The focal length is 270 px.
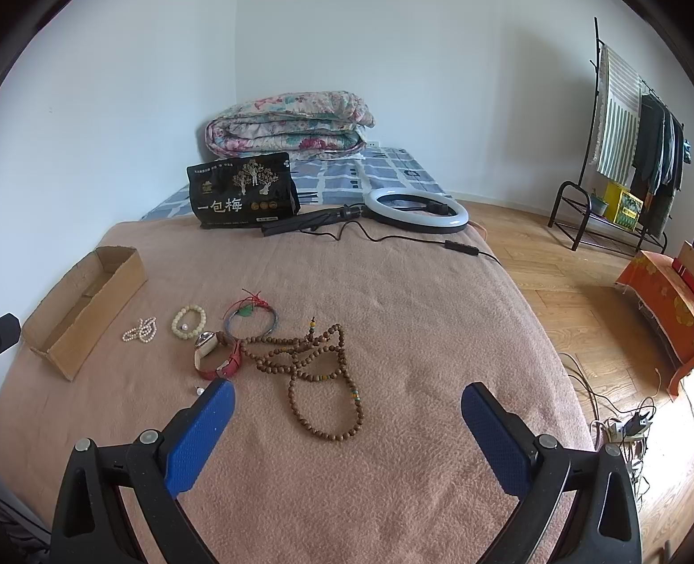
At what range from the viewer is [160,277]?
418 mm

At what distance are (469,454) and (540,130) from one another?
6.800 ft

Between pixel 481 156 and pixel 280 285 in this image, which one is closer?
pixel 280 285

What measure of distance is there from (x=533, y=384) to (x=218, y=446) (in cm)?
35.5

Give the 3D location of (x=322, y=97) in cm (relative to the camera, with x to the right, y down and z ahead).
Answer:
(-10.2, -78.1, 96.2)

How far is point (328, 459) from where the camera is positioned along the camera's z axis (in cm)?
20.5

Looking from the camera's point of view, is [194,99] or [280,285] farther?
[194,99]

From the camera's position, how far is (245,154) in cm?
107.9

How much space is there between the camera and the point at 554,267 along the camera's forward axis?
1099 millimetres

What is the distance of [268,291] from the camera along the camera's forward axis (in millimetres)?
386

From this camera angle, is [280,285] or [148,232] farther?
[148,232]

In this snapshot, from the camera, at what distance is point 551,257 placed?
46.67 inches

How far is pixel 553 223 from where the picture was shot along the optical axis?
157.9 centimetres

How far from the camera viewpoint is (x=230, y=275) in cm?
42.0

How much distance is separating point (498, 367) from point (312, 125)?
3.695 ft

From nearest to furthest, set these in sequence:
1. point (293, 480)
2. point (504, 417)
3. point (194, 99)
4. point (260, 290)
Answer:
point (504, 417) → point (293, 480) → point (260, 290) → point (194, 99)

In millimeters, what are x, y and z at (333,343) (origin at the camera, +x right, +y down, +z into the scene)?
(-16, 71, 312)

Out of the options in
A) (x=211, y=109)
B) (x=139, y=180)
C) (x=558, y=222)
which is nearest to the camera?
(x=139, y=180)

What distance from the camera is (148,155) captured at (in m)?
0.702

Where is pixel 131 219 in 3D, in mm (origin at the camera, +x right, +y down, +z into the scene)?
(-698, -217, 669)

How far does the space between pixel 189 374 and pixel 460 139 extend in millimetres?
1807

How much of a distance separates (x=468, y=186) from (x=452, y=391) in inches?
68.54

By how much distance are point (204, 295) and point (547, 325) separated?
104.3 centimetres
